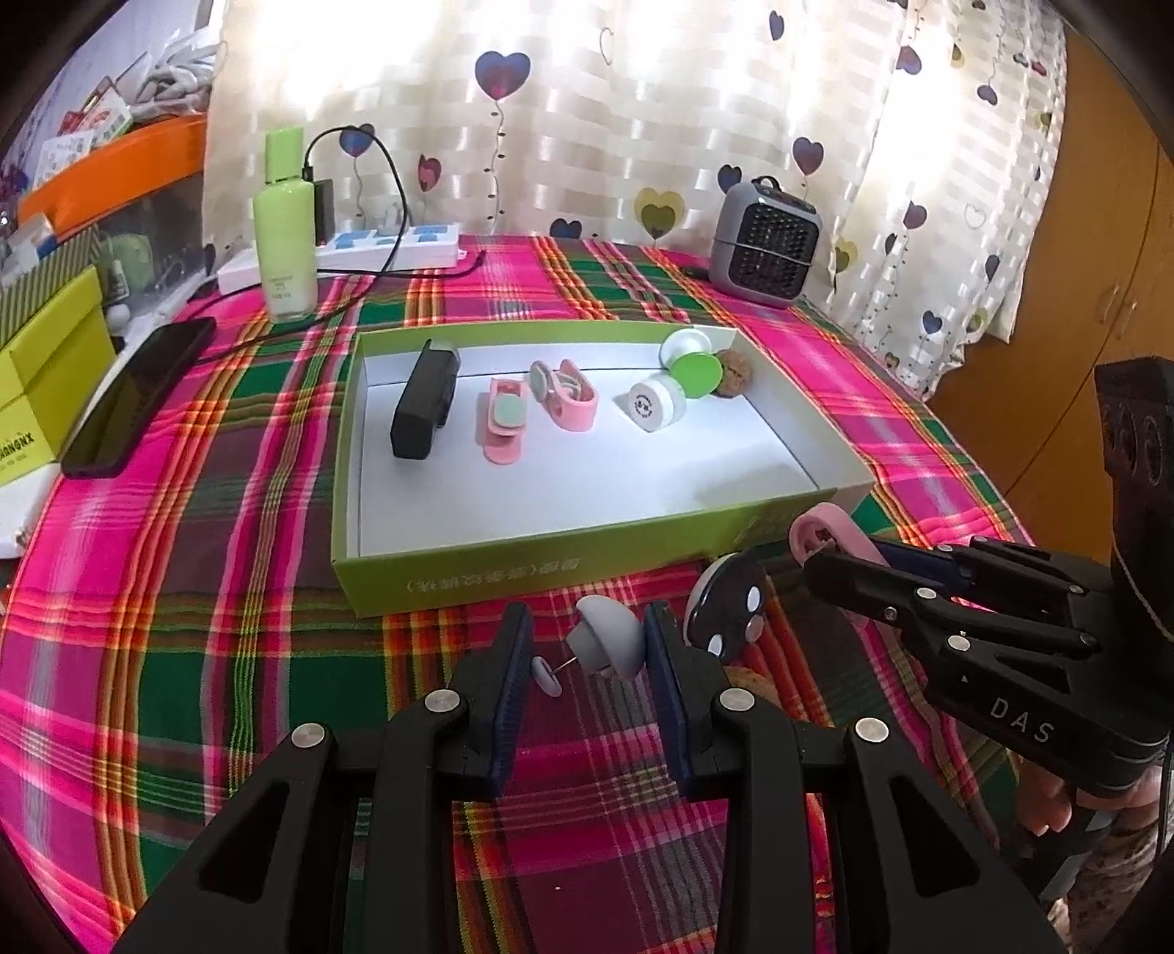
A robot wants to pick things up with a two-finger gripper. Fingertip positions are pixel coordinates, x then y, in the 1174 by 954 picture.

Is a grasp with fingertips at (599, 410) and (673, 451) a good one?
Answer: No

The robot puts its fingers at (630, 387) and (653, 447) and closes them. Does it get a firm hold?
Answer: Yes

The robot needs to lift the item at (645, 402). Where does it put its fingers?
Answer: [[608, 408], [696, 420]]

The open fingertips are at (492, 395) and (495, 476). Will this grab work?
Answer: Yes

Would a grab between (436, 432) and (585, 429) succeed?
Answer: No

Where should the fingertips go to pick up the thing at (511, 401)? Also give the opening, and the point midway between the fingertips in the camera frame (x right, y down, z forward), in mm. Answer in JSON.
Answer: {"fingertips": [[465, 429], [547, 433]], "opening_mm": 40, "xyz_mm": [-39, -33, 215]}

